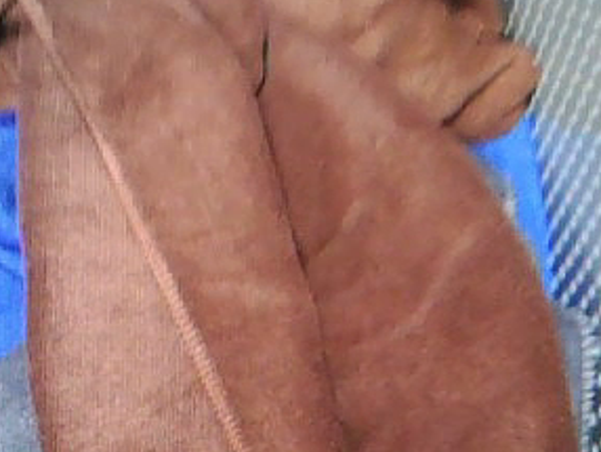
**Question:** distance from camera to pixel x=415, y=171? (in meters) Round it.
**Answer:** ~0.37 meters

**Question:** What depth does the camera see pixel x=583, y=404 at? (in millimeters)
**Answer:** ~322 millimeters

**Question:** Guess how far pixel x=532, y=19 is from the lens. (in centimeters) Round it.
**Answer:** ~41 centimeters

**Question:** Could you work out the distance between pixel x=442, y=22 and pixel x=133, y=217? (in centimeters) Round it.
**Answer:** ~14 centimeters

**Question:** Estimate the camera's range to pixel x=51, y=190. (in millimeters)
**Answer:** ~348 millimeters

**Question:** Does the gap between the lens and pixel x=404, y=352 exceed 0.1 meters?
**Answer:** yes

